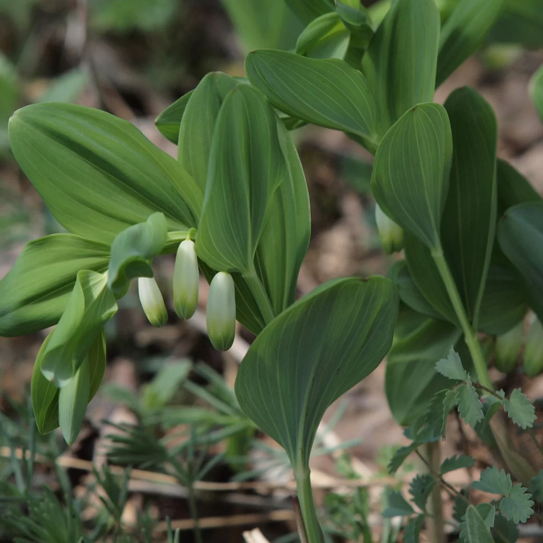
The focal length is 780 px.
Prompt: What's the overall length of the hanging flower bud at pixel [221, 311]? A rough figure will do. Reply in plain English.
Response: About 2cm, I think.

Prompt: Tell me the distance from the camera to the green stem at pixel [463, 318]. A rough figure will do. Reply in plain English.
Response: The green stem at pixel [463, 318] sits about 23cm away.

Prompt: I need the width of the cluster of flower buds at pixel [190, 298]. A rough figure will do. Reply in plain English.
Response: Just about 3cm.

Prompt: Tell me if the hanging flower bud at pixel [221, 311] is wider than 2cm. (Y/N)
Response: N.

